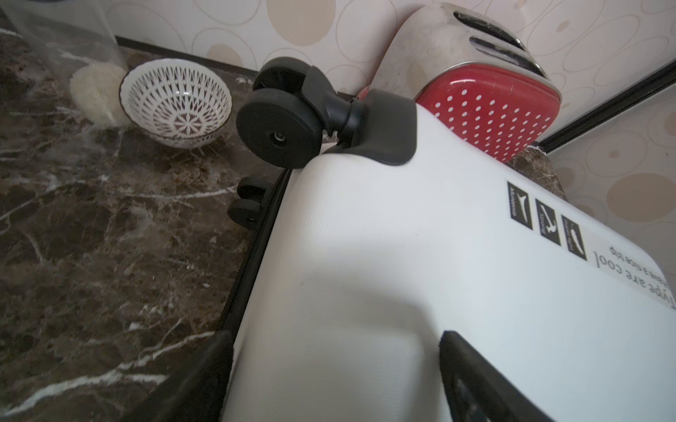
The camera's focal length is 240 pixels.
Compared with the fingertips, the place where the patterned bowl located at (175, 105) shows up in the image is higher.
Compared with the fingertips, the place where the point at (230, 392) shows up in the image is lower.
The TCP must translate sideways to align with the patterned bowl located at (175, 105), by 0.211 m to the left.
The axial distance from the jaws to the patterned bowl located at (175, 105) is 0.276 m.
